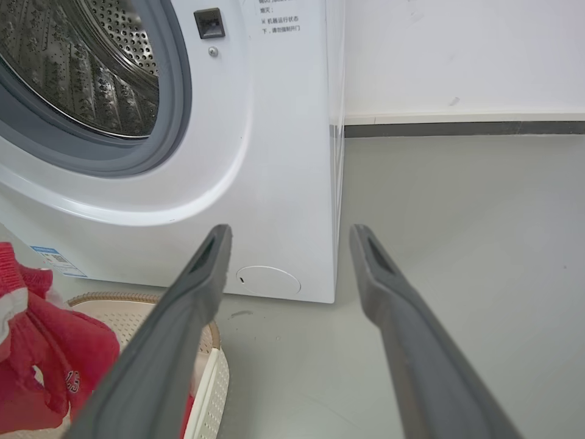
From the lens, point [3, 39] is about 399 mm away.
Relative to the camera, point [489, 219] sits at a depth of 674 mm.
When point [275, 75] and point [386, 77] are compared by distance to the camera, the closer is point [275, 75].
Between point [561, 192] and point [209, 192], the one closer to the camera is point [209, 192].
From the viewpoint of this photo, point [378, 48] is 762 mm away.
A string stretched from point [3, 39] to point [386, 77] would measure 795 mm.
